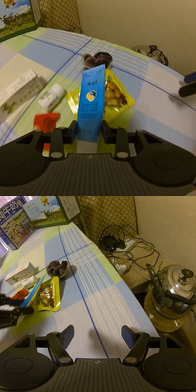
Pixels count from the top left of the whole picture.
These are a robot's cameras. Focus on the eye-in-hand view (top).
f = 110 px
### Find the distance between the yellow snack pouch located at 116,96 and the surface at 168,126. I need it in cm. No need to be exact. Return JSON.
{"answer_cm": 12}

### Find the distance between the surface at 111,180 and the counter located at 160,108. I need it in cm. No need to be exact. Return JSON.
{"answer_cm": 19}

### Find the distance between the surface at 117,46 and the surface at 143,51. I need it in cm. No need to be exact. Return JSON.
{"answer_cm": 32}

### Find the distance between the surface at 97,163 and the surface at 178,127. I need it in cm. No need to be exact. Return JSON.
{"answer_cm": 20}

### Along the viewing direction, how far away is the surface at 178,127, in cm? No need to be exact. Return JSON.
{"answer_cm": 18}

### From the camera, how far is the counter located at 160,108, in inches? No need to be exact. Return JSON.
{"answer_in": 8}

